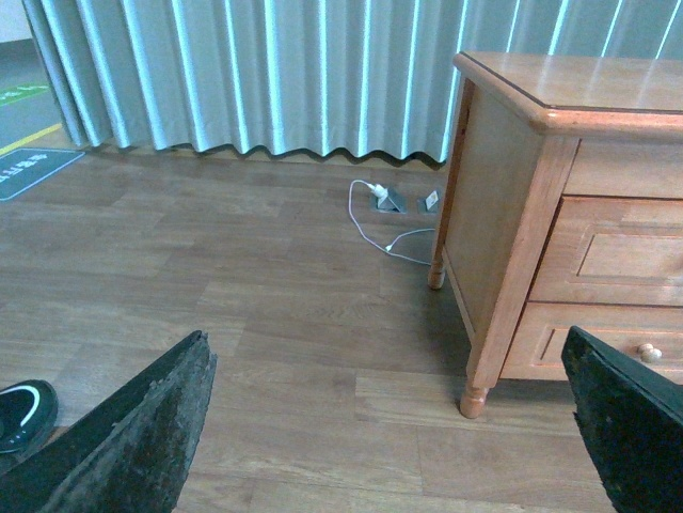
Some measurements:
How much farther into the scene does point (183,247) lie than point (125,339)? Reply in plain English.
In this image, point (183,247) is behind point (125,339) by roughly 294 mm.
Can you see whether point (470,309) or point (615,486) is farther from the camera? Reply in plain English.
Of point (470,309) and point (615,486), the camera is farther from point (470,309).
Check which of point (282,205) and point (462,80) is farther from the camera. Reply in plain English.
Of point (282,205) and point (462,80), the camera is farther from point (282,205).
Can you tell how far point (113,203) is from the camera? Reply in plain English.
In this image, the depth of point (113,203) is roughly 1381 mm.
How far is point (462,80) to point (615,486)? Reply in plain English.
Between point (462,80) and point (615,486), the distance is 749 mm.
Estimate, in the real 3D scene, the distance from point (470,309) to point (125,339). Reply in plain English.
As the crow flies, point (470,309) to point (125,339) is 681 mm.
